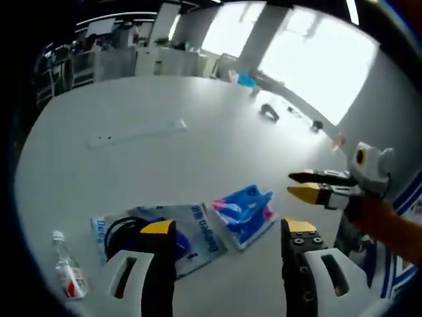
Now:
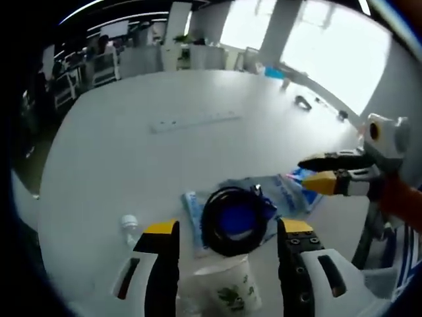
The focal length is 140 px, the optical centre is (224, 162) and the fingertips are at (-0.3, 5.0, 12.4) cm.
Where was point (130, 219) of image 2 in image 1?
[58, 235]
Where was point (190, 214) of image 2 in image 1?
[96, 240]
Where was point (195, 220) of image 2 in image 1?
[101, 246]
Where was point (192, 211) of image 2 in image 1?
[98, 236]
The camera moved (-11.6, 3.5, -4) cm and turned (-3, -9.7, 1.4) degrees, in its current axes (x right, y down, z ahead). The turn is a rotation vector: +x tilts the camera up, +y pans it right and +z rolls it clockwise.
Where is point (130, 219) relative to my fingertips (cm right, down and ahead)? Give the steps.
Same point in image 1: (58, 235)
Lens distortion: too large to triangulate
Depth by eye ≈ 15.4 cm
Right of the camera ≈ -13.3 cm
Down from the camera ≈ 8.1 cm
From the fingertips = (right, down, depth) - fingertips = (-13.3, 8.1, 15.4) - (-0.3, 5.0, 12.4) = (-13.0, 3.1, 3.0) cm
Between the fingers? no
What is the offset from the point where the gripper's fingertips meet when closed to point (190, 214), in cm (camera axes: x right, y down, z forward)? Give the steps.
Same point in image 1: (96, 240)
Lens distortion: too large to triangulate
Depth by eye ≈ 19.5 cm
Right of the camera ≈ -5.0 cm
Down from the camera ≈ 7.8 cm
From the fingertips = (right, down, depth) - fingertips = (-5.0, 7.8, 19.5) - (-0.3, 5.0, 12.4) = (-4.7, 2.8, 7.1) cm
Between the fingers? no
